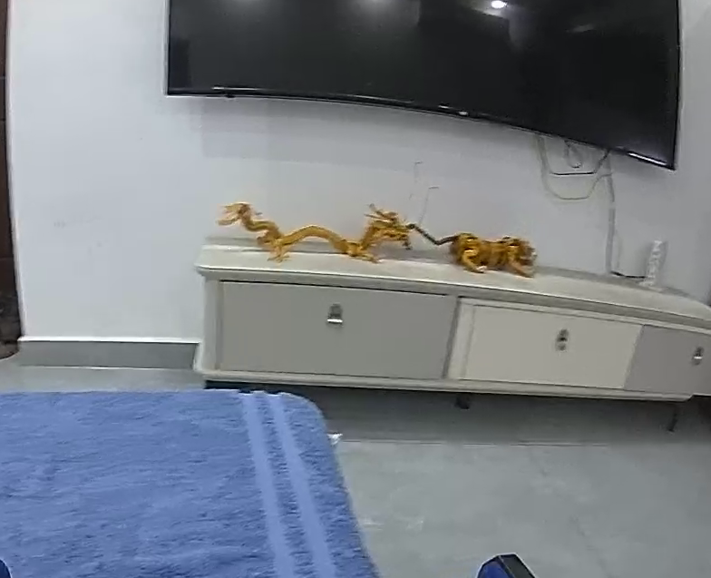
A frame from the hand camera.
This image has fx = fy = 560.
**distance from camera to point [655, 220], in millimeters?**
1736

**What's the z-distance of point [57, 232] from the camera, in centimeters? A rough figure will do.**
146

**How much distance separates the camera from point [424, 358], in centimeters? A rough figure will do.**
142

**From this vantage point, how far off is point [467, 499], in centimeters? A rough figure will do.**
118

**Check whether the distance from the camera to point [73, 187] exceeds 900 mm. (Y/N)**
Y.

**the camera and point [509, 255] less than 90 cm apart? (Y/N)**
N.

